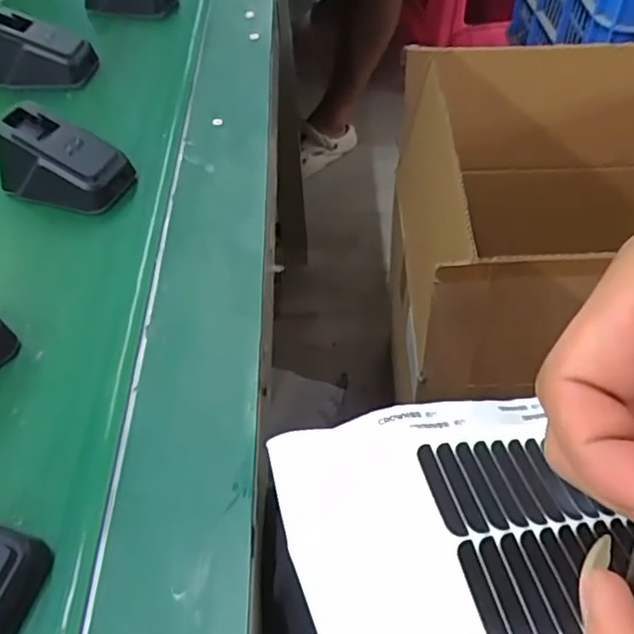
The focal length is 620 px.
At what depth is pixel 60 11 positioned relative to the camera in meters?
1.199

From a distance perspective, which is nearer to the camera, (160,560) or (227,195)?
(160,560)

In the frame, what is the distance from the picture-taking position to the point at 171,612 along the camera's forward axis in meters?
0.206

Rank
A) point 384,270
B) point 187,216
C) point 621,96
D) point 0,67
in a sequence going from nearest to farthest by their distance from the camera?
point 187,216 < point 0,67 < point 621,96 < point 384,270

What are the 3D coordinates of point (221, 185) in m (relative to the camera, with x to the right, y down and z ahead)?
(-0.054, -0.074, 0.348)

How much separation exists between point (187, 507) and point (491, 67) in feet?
2.286

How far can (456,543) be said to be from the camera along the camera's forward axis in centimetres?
22.3

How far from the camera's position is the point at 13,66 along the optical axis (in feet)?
1.374

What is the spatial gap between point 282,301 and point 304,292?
5.1 cm

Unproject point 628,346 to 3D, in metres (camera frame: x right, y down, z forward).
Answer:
(0.073, 0.007, 0.144)

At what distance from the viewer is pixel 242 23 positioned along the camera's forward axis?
0.471 meters

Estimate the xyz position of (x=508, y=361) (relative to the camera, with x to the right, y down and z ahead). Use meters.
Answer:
(0.202, 0.047, 0.650)

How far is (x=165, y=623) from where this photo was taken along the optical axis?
20.4cm

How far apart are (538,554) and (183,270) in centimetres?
20.2

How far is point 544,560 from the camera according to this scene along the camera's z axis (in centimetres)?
22.8

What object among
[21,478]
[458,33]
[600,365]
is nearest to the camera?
[600,365]

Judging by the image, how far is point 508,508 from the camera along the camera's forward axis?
0.240m

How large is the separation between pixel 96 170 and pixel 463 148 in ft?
2.080

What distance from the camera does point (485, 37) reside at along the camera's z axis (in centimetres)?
154.1

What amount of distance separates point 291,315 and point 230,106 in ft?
2.543

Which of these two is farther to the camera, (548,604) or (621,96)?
(621,96)

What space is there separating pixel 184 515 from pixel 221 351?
77 millimetres

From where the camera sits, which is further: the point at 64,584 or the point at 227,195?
the point at 227,195
